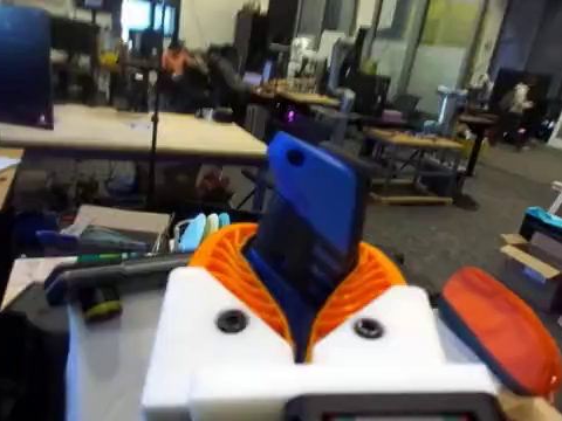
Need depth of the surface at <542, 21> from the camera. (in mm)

It's 5178mm away.

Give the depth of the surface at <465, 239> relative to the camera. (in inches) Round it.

The camera is 126in from the surface at <465, 239>.

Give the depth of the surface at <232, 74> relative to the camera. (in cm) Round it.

It's roughly 376cm from the lens.

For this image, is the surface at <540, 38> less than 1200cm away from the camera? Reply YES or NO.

YES

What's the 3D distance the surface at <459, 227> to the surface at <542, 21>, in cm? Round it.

That's roughly 354cm.

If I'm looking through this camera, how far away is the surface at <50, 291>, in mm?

250mm.

